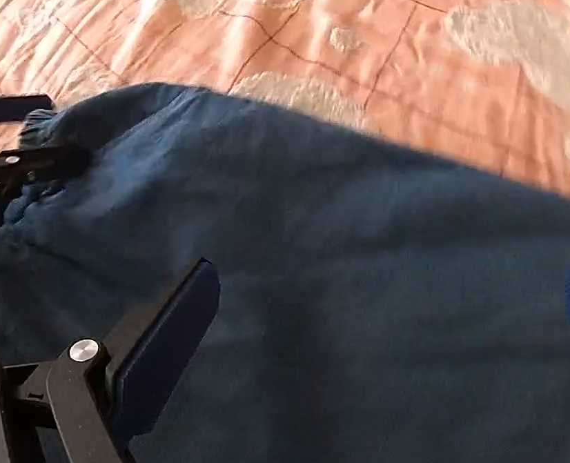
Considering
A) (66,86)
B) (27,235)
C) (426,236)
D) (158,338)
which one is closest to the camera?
(158,338)

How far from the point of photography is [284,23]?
24.3cm

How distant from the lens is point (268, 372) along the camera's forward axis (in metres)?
0.155

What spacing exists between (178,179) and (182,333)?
0.307ft

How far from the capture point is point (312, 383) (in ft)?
0.509

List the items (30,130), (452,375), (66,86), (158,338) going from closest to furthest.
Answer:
(158,338)
(452,375)
(30,130)
(66,86)

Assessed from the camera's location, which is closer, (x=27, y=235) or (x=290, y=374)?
(x=290, y=374)

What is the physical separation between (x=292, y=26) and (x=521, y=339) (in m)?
0.215

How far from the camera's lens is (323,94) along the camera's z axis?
216mm

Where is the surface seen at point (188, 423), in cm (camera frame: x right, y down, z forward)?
(-4.0, 7.4, 14.9)

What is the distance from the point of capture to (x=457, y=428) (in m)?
0.140

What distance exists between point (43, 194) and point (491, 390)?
232 mm

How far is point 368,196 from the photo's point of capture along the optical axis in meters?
0.177

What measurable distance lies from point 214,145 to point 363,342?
0.332 ft

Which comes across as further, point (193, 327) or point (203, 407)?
point (203, 407)

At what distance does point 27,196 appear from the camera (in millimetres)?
213

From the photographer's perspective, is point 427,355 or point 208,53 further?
point 208,53

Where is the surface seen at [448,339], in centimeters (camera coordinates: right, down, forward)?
(6.0, 4.4, 15.2)

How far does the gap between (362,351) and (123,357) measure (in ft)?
0.342

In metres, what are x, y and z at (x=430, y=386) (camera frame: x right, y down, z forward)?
(0.051, 0.061, 0.148)

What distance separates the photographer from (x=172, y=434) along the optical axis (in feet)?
0.487

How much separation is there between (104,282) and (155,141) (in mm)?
69

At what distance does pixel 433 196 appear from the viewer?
172 millimetres
